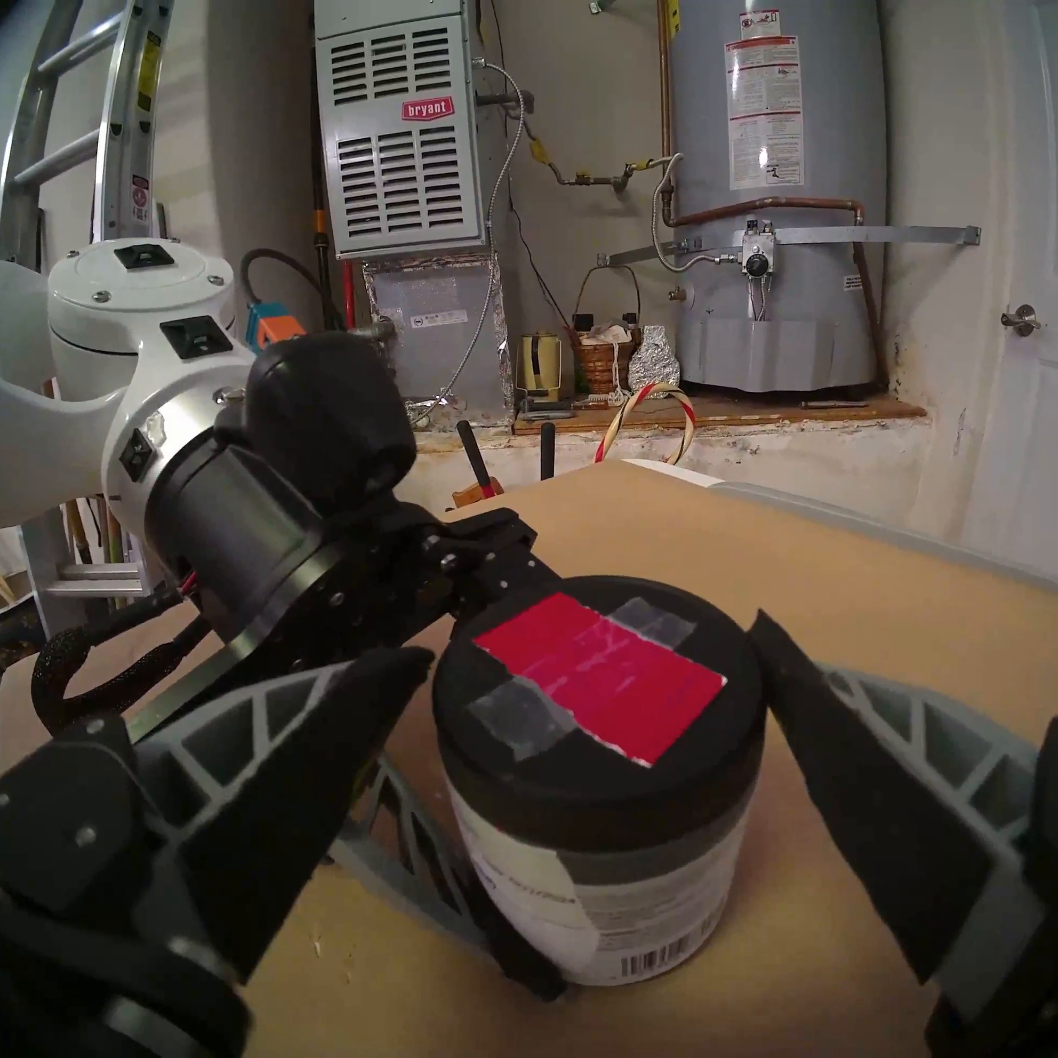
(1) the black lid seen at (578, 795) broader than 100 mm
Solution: no
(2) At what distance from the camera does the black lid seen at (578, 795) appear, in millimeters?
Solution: Looks like 80 mm.
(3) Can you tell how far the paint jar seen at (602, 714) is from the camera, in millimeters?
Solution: Somewhere near 92 mm.
